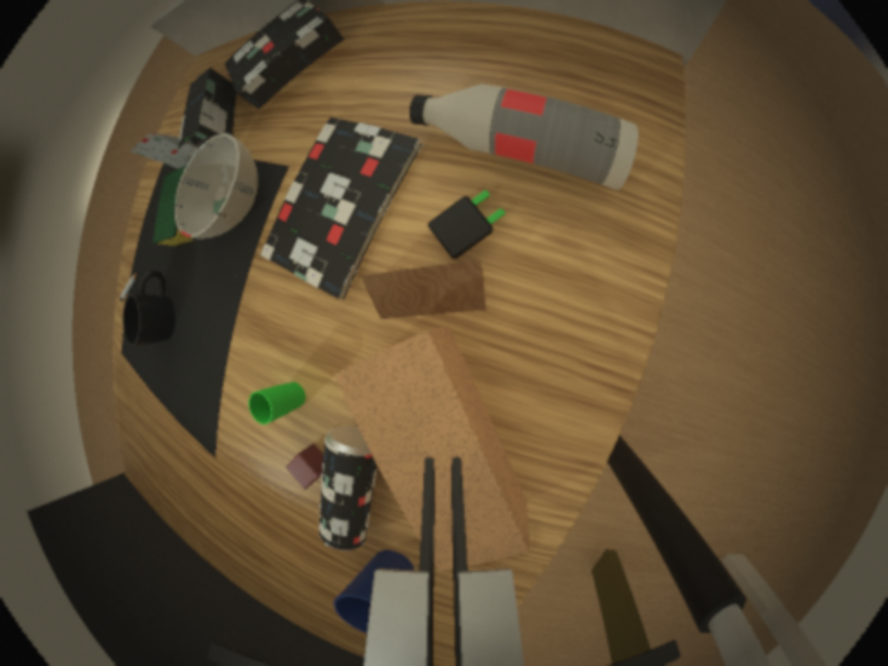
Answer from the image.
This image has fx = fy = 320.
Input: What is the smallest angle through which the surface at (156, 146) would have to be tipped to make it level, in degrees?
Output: 89 deg
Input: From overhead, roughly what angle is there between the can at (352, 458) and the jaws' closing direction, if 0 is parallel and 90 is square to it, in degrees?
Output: 77 deg
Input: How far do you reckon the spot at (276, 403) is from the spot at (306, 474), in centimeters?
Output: 8.5 cm
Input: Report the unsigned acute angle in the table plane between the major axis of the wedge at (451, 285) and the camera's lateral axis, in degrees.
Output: 5 deg
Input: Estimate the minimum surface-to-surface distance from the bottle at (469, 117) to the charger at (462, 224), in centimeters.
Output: 3.3 cm
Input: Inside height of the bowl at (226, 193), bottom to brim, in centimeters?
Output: 6.0 cm
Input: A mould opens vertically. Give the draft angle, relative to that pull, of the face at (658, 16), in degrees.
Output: 0 deg
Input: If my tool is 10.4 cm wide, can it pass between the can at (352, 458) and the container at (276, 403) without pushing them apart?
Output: no
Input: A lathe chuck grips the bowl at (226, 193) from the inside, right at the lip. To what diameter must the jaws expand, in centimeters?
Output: 12.0 cm
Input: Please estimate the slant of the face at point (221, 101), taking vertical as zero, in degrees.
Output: 0 deg
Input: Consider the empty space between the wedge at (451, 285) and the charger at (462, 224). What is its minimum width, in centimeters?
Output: 0.9 cm
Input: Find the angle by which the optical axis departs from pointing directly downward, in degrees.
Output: 12 deg
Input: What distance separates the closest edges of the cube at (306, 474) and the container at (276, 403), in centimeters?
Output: 4.1 cm
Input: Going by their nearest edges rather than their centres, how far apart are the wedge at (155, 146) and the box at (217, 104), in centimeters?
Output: 2.1 cm
